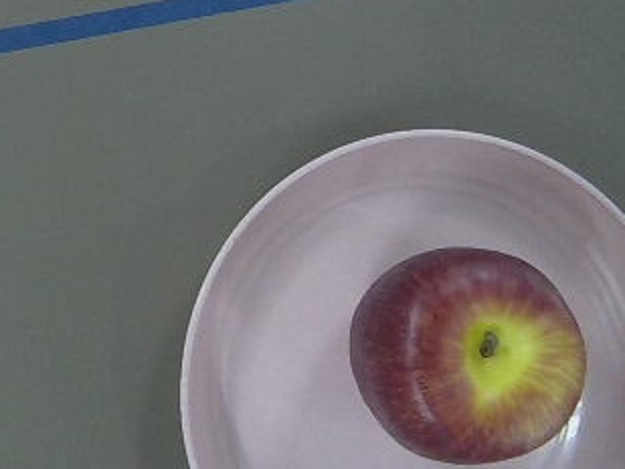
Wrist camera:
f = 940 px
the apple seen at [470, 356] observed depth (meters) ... 0.330
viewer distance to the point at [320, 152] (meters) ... 0.396
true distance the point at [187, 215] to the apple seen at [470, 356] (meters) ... 0.127
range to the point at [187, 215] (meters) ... 0.385
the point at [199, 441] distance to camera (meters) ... 0.359
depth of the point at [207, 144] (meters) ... 0.388
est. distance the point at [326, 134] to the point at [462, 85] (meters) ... 0.063
